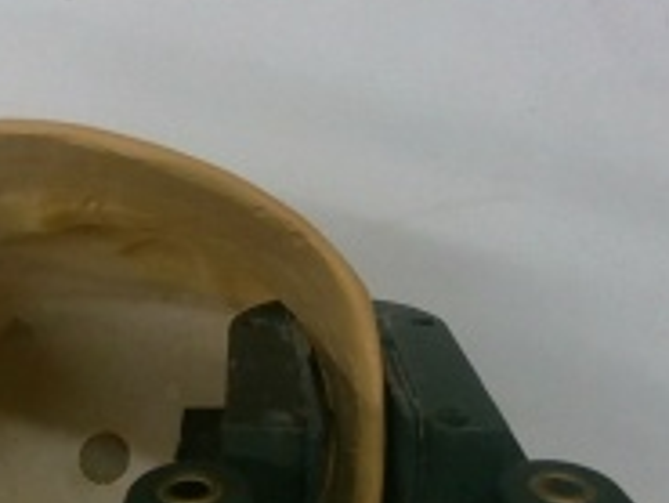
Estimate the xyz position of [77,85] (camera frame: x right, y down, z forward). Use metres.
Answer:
(-0.059, -0.038, 0.179)

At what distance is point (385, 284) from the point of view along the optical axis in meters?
0.166

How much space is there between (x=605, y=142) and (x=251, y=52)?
0.270ft

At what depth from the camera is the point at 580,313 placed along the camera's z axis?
167mm

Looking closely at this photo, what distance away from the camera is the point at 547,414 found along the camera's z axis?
0.518 ft

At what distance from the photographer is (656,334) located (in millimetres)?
166

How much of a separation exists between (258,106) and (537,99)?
0.063 metres

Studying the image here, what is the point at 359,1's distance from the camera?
193mm

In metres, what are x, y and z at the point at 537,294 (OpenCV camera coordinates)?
(0.041, 0.009, 0.168)

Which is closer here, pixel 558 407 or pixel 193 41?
pixel 558 407

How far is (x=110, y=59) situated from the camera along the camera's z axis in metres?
0.183

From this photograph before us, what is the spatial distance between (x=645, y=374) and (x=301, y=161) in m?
0.084

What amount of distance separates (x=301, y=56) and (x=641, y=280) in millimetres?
90

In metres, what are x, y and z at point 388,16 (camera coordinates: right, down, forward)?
(0.012, -0.055, 0.192)

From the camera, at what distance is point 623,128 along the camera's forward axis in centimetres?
18.5

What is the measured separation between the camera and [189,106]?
17.9cm

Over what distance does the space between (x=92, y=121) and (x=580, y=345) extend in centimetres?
11.6

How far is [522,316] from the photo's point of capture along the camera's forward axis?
0.543ft

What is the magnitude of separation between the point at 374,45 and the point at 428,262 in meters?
0.055
